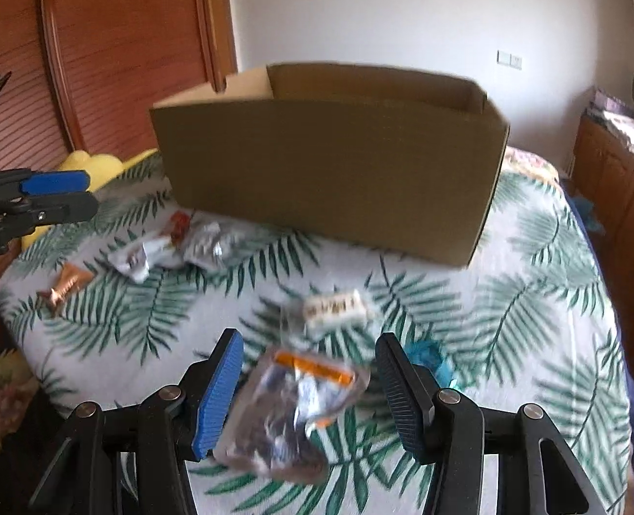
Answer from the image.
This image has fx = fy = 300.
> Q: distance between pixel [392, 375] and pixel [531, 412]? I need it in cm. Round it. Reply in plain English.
From pixel [392, 375] to pixel [531, 412] it is 5 cm.
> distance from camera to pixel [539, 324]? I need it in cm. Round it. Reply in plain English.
From the lens, pixel [539, 324] is about 18 cm away.
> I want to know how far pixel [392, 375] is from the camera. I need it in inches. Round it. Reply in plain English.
Seen from the camera, pixel [392, 375] lies at a depth of 4 in.
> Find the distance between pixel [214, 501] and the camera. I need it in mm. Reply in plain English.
In camera coordinates, pixel [214, 501] has a depth of 109 mm.
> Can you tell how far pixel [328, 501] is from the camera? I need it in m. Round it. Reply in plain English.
The distance between the lens and pixel [328, 501] is 0.11 m.
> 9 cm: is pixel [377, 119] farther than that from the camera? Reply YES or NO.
YES
